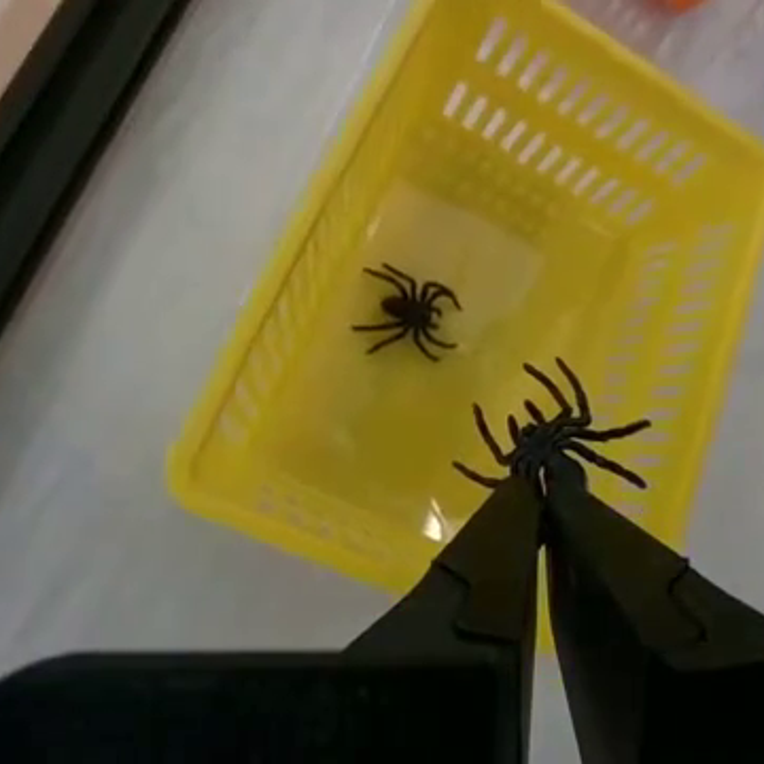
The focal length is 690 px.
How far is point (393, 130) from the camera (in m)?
0.200
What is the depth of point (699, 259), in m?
0.206
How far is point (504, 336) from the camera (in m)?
0.217
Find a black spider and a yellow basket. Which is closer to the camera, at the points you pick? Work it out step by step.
Black spider: at (414, 310), depth ≈ 20.5 cm
Yellow basket: at (531, 177), depth ≈ 22.6 cm
Comparison: 20.5 < 22.6
Closer: black spider
